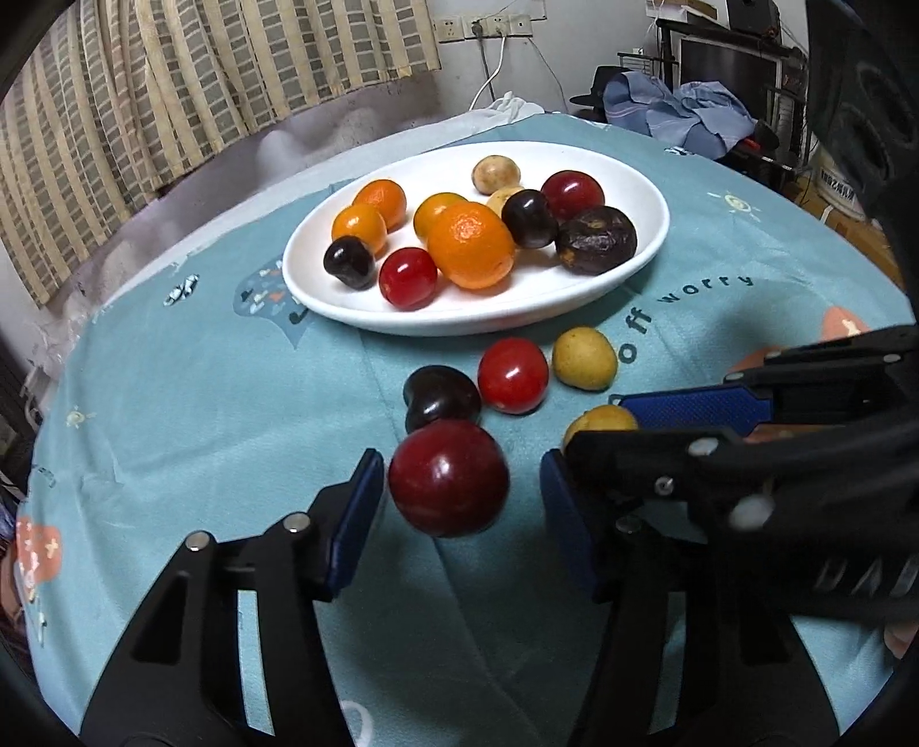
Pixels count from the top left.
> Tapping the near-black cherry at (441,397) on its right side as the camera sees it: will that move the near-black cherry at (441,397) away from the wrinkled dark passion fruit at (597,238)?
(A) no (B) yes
B
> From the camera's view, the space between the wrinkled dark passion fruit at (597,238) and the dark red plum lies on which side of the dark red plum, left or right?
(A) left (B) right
B
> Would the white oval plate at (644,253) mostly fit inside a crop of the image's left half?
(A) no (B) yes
A
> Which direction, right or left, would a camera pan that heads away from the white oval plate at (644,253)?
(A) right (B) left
B
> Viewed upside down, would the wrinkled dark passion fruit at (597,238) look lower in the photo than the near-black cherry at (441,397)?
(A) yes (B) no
A
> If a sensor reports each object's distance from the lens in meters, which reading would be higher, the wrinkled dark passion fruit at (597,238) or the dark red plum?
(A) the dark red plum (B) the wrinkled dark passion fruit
B
